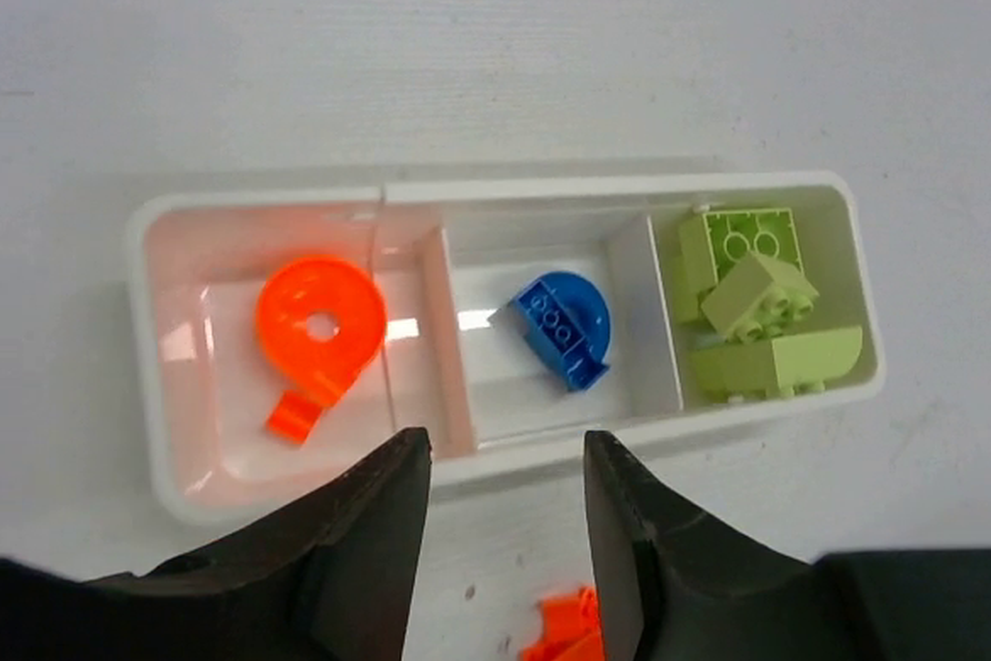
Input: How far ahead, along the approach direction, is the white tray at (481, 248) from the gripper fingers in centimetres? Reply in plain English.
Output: Estimated 13.4 cm.
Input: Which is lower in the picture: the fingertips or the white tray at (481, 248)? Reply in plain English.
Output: In the picture, the fingertips appear lower than the white tray at (481, 248).
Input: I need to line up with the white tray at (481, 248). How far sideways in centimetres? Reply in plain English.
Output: Close to 1.8 cm to the left.
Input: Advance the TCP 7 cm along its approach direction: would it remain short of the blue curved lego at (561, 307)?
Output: yes
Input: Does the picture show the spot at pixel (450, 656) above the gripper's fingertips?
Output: No.
